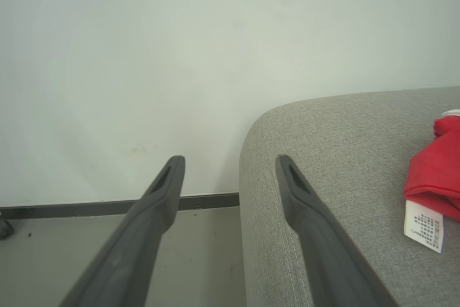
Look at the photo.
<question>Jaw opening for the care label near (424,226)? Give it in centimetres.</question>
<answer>2.7 cm</answer>
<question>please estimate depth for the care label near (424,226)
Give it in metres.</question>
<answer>0.155 m</answer>
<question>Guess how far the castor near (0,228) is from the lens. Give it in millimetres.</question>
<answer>596 mm</answer>
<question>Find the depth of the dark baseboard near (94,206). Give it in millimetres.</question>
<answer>640 mm</answer>
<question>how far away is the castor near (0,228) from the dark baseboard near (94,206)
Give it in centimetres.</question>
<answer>26.2 cm</answer>
